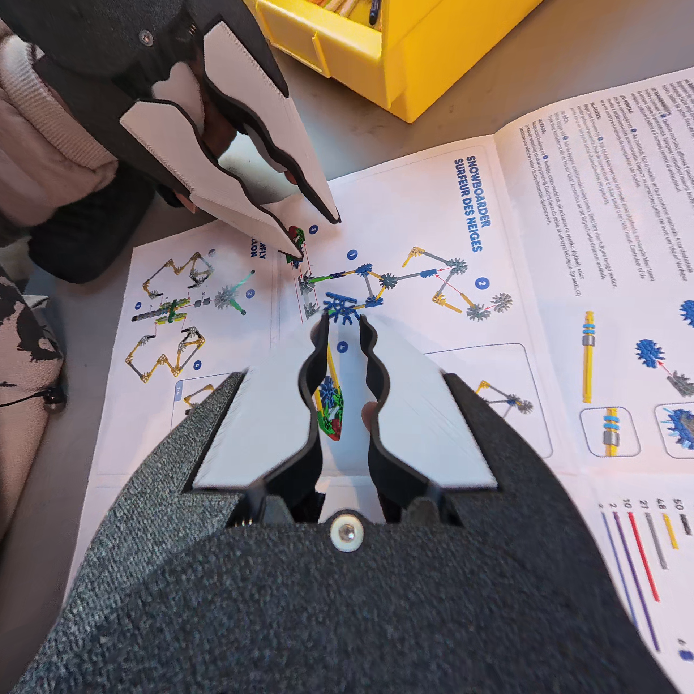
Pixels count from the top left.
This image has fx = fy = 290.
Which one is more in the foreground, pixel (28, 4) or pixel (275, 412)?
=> pixel (275, 412)
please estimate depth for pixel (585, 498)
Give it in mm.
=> 116
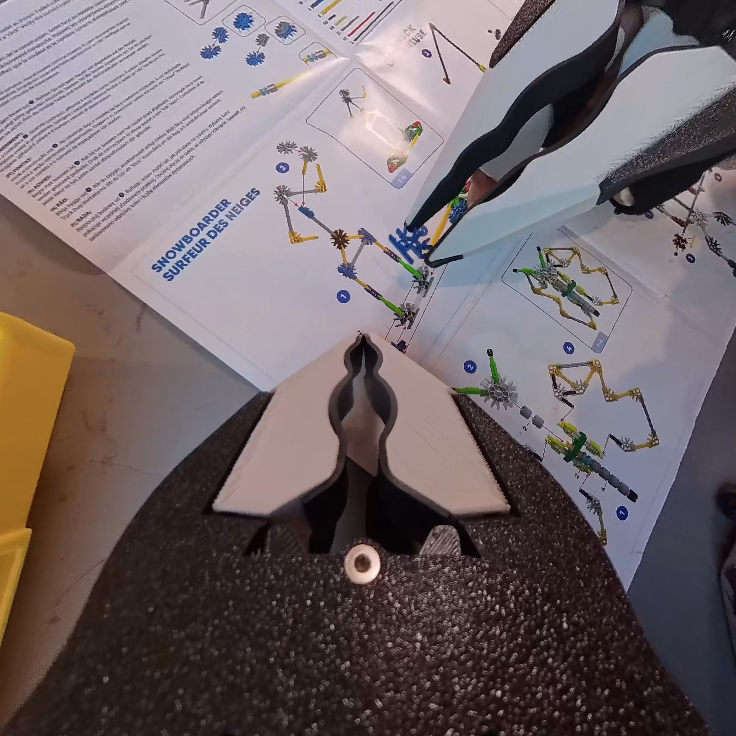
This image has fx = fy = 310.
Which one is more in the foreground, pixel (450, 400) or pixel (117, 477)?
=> pixel (450, 400)
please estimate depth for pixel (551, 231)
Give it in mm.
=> 187
